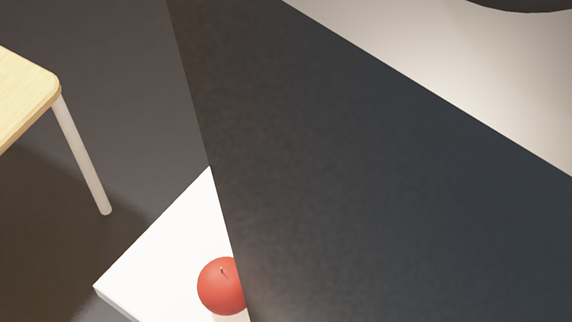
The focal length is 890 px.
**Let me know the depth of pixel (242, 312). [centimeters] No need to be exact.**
96

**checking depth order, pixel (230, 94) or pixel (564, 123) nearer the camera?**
pixel (564, 123)

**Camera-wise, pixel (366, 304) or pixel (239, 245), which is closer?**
pixel (366, 304)

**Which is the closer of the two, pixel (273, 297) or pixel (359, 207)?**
pixel (359, 207)

